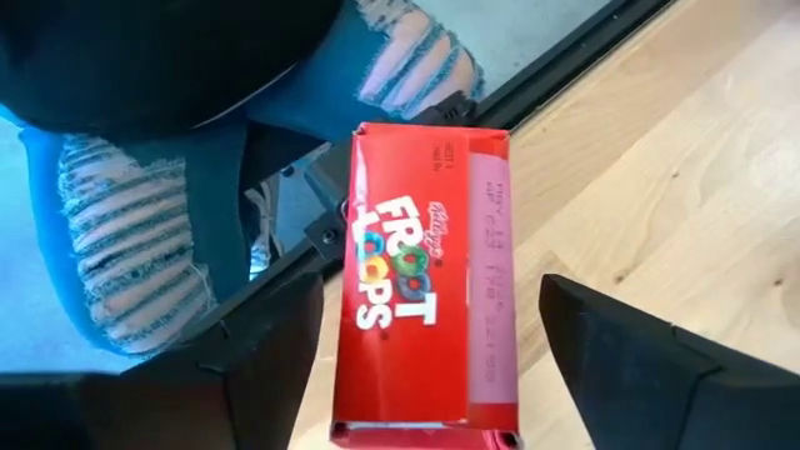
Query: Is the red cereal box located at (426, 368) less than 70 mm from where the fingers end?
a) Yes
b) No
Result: a
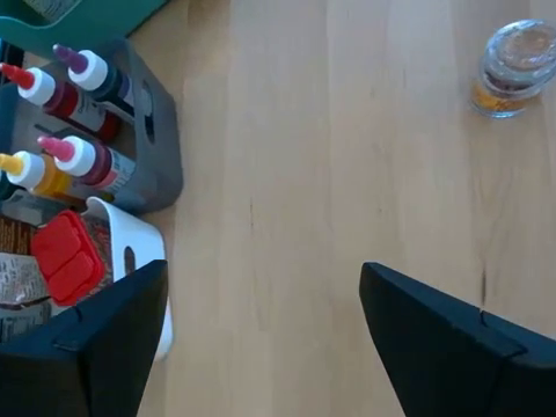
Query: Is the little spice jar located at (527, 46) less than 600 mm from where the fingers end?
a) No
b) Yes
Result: b
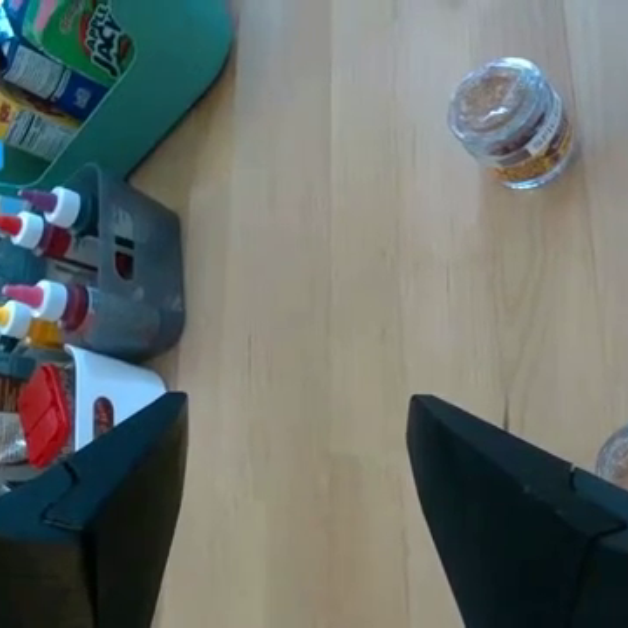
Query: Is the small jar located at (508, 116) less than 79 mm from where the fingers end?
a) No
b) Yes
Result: a
